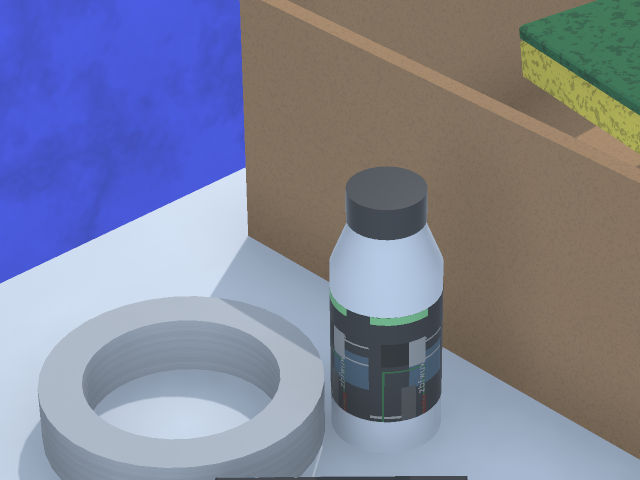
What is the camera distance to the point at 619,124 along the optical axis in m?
0.995

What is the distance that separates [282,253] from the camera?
104.2 centimetres

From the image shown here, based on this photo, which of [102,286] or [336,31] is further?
[102,286]

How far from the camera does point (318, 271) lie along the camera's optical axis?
102.8 centimetres

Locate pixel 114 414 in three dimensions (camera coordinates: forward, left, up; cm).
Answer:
(95.1, 8.0, -6.8)

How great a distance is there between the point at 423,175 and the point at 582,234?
8.2 cm

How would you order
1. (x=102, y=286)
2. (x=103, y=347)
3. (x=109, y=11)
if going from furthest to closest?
(x=109, y=11) > (x=102, y=286) > (x=103, y=347)

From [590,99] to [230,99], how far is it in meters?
0.564

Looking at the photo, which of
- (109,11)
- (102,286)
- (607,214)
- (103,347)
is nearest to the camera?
(607,214)

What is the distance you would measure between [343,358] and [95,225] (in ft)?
2.029

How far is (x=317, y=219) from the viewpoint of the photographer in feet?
3.326

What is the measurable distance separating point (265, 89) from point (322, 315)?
3.79 inches

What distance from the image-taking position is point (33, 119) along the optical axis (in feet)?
4.721

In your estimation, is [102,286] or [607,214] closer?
[607,214]

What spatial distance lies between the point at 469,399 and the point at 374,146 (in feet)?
0.351

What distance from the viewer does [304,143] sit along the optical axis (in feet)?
3.278

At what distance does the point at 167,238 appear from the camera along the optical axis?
3.462 ft

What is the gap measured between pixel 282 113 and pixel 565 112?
0.185 metres

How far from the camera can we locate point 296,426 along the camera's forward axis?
2.967 feet

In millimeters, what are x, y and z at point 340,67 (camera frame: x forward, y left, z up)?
(962, -8, 68)

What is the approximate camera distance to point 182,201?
1.080 metres

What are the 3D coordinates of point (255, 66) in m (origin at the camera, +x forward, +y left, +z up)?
(1.003, 0.027, 0.072)

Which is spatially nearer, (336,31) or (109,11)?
(336,31)
